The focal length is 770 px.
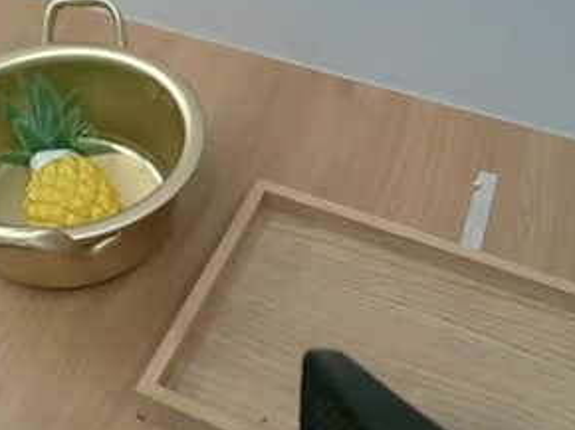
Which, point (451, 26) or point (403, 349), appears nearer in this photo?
point (403, 349)

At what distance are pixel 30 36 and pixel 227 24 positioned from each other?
0.159m

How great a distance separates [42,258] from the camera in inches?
15.58

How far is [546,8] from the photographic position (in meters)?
0.502

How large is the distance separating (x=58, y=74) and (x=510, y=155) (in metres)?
0.306

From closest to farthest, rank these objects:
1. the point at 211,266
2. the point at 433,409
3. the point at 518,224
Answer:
the point at 433,409 < the point at 211,266 < the point at 518,224

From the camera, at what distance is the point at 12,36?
591 mm

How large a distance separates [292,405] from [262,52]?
0.302 meters

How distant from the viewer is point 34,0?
0.628m

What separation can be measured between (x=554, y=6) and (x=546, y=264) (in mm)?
160

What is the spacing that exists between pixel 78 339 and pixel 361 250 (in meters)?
0.171

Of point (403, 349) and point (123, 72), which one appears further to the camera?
point (123, 72)

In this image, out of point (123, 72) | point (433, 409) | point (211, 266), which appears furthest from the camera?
point (123, 72)

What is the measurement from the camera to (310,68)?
59.2cm

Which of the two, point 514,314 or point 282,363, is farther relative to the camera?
point 514,314

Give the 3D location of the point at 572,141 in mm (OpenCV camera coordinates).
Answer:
(192, -51, 560)

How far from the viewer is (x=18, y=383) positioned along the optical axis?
1.291 feet

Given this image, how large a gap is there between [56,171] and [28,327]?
0.291 ft

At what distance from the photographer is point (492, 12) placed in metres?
0.515

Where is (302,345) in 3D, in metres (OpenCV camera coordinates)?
(0.006, 0.069, 0.417)

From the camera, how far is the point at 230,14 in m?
0.583

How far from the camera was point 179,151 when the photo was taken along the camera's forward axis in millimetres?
434

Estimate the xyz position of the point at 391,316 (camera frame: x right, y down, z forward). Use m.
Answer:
(0.055, 0.055, 0.436)
